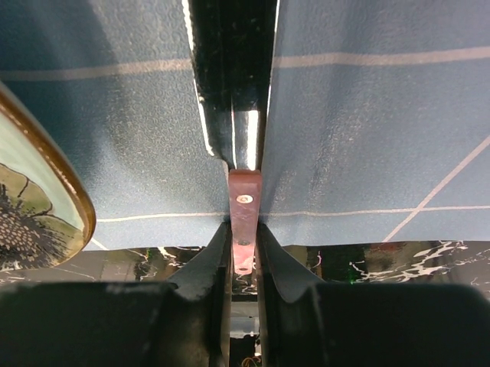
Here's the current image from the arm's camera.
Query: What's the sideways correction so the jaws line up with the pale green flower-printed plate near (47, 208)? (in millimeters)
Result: left 64
